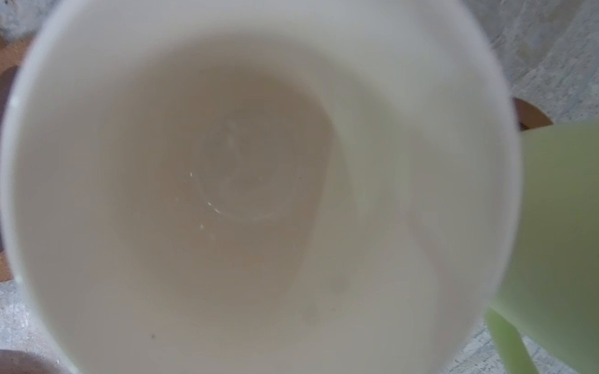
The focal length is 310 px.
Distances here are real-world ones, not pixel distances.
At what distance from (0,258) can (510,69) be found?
28.4 centimetres

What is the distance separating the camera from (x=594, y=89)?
200 mm

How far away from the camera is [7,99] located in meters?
0.125

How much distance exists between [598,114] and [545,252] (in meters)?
0.148

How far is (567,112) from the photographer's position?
0.651ft

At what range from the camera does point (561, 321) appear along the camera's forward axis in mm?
100

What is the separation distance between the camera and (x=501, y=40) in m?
0.182

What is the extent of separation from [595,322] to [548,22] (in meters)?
0.157

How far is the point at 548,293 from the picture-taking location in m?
0.102

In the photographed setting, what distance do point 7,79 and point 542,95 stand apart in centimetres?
27.6

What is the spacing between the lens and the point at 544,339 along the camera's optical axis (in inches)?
4.39

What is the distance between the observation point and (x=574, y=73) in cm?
19.5

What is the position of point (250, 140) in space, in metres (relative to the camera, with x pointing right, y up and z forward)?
(-0.024, 0.020, 0.141)

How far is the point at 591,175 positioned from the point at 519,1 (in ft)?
0.395

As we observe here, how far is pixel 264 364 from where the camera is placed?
0.082m

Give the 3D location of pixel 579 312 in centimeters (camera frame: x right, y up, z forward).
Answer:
(7.3, -3.1, 9.4)

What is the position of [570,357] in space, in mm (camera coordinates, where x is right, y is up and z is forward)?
(79, -47, 103)
